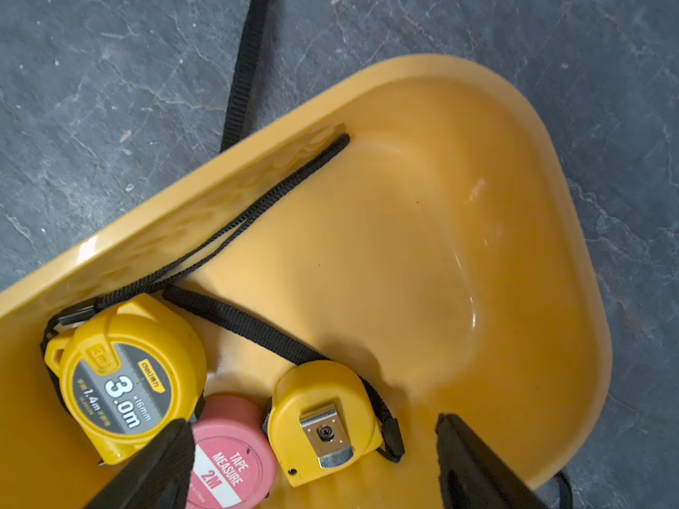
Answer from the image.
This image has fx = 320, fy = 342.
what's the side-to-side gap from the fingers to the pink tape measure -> 4.0 cm left.
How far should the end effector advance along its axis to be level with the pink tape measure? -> ~4.0 cm.
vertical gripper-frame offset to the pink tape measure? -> 7.0 cm down.
